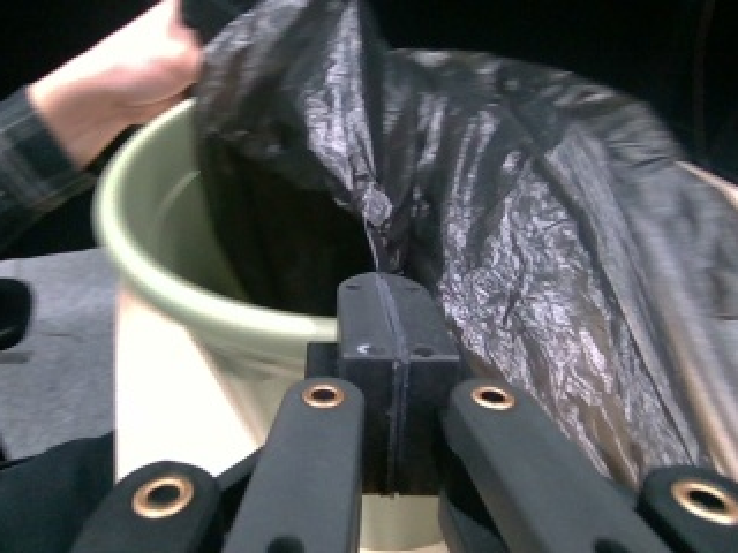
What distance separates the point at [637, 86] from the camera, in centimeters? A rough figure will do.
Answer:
151
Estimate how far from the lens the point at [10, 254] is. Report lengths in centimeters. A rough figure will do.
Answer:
124
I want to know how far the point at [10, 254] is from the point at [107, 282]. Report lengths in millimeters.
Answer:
287
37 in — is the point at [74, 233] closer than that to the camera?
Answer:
no
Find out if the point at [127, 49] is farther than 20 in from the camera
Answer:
no
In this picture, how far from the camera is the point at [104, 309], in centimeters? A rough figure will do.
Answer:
139
